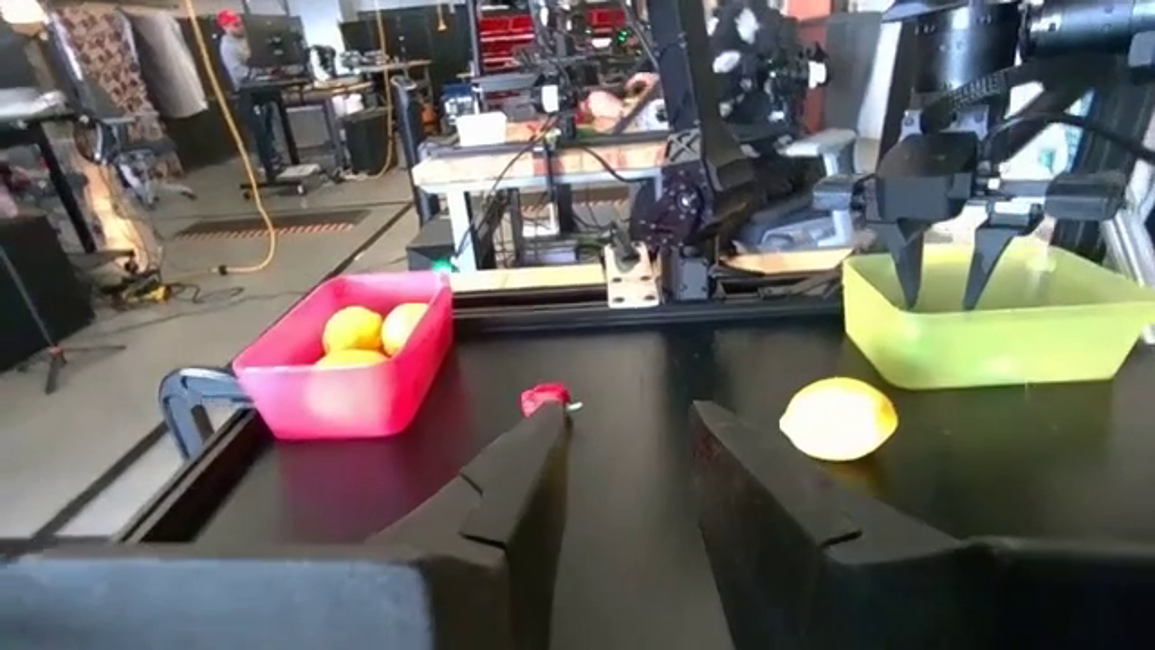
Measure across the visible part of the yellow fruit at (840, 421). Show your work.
True size ~ 5.5 cm
Endpoints: (806, 387), (871, 452)
Size in the image = sqrt((871 - 806)**2 + (452 - 387)**2) = 92 px
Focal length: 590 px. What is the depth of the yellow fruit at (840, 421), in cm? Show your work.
Distance = focal length * true size / size in the image = 590 * 5.5 / 92 = 35.3 cm
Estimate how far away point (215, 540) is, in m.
0.359
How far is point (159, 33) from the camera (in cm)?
420.4
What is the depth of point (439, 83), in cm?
484.3
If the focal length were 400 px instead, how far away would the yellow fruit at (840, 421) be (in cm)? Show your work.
Distance = focal length * true size / size in the image = 400 * 5.5 / 92 = 23.9 cm
